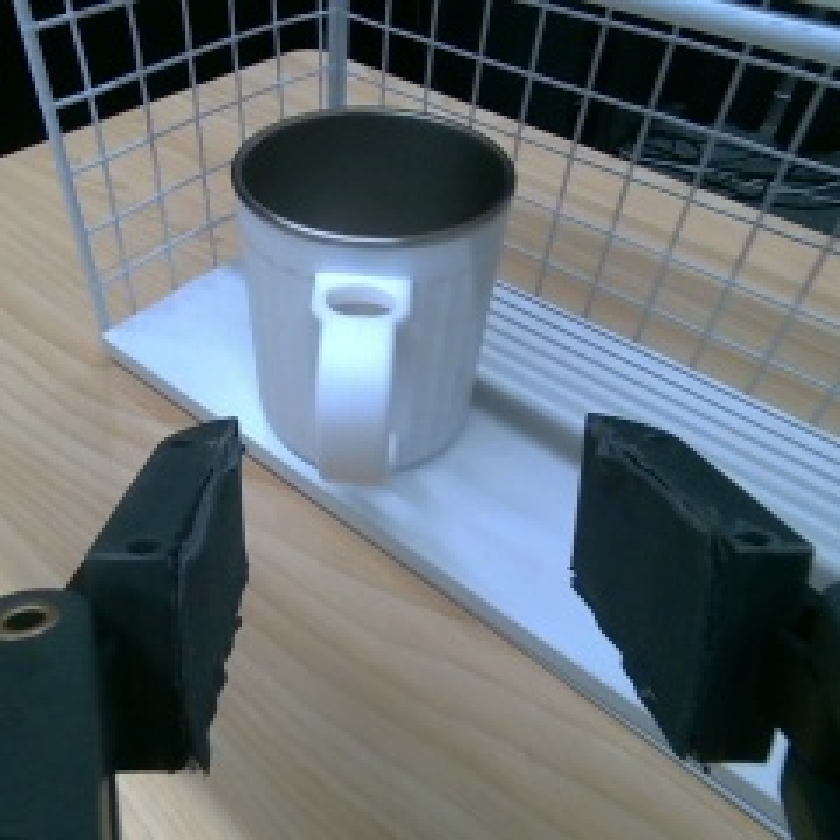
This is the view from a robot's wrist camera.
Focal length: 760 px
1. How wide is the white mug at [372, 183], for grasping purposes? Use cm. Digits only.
7.4
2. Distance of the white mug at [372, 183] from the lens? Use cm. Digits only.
27.7
